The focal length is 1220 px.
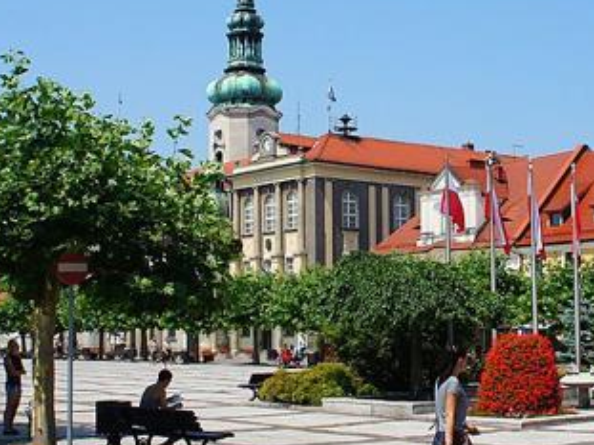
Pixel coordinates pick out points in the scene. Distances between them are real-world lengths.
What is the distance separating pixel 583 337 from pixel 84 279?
28.7m

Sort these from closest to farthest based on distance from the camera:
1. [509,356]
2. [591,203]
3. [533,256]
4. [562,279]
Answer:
[509,356]
[533,256]
[562,279]
[591,203]

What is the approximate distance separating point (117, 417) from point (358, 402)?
471 inches

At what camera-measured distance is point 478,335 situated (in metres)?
31.9

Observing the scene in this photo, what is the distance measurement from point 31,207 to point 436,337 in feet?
53.3

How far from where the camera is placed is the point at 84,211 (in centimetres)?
1721

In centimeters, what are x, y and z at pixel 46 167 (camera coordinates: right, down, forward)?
(-345, -77, 1709)

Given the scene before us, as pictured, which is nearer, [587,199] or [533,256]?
[533,256]

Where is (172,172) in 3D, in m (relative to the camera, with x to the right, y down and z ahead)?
(-1.85, -0.75, 18.40)

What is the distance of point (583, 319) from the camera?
4751cm

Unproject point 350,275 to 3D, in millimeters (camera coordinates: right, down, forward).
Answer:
(1423, 1411, 32144)

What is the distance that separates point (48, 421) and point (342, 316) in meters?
14.4

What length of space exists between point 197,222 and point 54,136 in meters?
2.41

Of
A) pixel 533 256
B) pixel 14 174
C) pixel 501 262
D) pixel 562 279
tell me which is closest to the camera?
pixel 14 174

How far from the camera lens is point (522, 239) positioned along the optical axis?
75.1 m

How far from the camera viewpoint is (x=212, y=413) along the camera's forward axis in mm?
31567

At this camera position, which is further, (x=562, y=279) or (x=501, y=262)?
(x=562, y=279)

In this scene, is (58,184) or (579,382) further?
(579,382)

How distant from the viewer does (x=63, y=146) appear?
1770 cm

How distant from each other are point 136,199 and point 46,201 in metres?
1.24

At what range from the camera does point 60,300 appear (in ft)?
62.7

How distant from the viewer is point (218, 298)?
18.3 m

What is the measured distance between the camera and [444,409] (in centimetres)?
1189
